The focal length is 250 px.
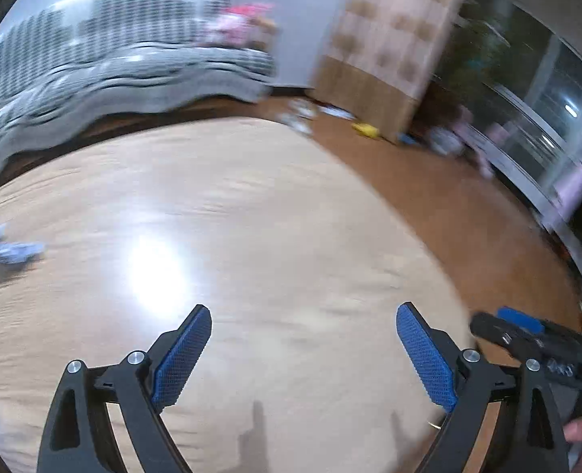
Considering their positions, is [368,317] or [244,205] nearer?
[368,317]

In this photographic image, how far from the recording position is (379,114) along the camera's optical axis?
1638 mm

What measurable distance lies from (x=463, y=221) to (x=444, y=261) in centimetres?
49.3

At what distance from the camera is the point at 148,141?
1.041ft

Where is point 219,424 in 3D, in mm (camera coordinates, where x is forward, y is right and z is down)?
(126, -50, 126)

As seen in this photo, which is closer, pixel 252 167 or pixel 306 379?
pixel 306 379

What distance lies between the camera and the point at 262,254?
22.9 cm

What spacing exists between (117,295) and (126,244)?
55 mm

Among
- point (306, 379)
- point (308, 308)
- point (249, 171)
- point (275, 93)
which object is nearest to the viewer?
point (306, 379)

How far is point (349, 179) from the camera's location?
348 millimetres

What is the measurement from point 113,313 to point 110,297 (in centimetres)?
1.6

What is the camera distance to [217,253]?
0.717 ft

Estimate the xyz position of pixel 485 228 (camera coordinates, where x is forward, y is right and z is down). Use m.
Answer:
(1.258, 1.272, -0.053)

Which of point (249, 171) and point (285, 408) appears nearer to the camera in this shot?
point (285, 408)

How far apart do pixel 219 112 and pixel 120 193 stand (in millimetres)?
787

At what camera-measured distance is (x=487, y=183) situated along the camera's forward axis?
1.875 metres

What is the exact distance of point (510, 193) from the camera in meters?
2.022

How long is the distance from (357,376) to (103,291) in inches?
8.78

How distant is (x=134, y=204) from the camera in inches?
9.19

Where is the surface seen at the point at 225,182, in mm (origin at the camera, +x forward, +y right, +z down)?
(286, -78, -65)

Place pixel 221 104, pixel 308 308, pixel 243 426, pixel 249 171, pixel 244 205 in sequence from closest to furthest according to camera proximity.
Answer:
pixel 243 426, pixel 308 308, pixel 244 205, pixel 249 171, pixel 221 104

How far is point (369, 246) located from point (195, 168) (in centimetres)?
23.3

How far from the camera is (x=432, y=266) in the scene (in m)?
0.268
